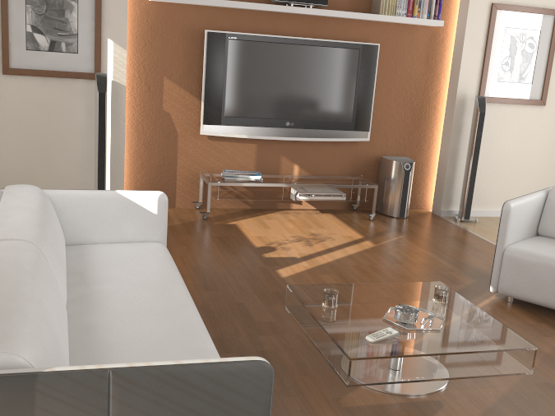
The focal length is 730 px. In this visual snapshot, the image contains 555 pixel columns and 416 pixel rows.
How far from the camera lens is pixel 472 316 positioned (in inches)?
139

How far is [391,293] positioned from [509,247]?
121 centimetres

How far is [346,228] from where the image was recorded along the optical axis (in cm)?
630

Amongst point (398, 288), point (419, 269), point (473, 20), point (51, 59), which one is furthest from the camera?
point (473, 20)

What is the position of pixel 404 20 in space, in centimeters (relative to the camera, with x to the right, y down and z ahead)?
(113, -166, 653)

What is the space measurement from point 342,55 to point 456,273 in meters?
2.36

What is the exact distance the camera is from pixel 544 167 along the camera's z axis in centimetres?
724

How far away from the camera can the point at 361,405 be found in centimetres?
320

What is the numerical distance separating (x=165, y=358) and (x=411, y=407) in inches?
47.4

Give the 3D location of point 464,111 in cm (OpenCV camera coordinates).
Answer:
(175, -90, 685)

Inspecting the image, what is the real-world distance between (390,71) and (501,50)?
3.44 ft

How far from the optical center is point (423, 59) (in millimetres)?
6878

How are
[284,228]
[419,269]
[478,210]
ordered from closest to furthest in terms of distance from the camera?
[419,269] → [284,228] → [478,210]

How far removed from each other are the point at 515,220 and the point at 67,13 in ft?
12.0

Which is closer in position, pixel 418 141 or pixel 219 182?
pixel 219 182

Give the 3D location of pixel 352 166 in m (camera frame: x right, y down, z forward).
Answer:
(0.71, -0.39, 6.94)

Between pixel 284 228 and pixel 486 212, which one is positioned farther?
pixel 486 212

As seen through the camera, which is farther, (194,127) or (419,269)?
(194,127)

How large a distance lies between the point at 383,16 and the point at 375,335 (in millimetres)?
4007

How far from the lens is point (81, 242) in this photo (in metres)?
4.01

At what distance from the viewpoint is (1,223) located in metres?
3.07

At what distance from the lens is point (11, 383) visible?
1863 millimetres

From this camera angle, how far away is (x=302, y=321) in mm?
3552
